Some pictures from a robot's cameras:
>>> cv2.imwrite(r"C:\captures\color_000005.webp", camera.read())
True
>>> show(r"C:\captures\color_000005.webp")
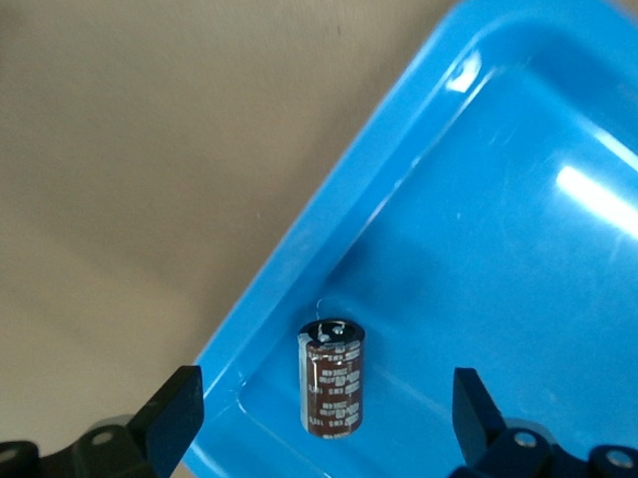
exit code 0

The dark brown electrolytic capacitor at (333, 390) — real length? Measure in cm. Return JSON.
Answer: {"answer_cm": 5.2}
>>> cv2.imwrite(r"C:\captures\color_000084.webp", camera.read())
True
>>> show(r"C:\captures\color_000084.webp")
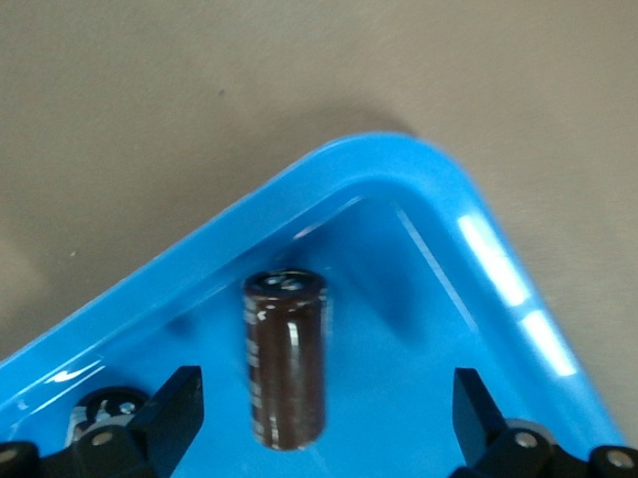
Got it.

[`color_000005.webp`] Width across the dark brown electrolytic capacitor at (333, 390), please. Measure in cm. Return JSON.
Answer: {"answer_cm": 2.7}
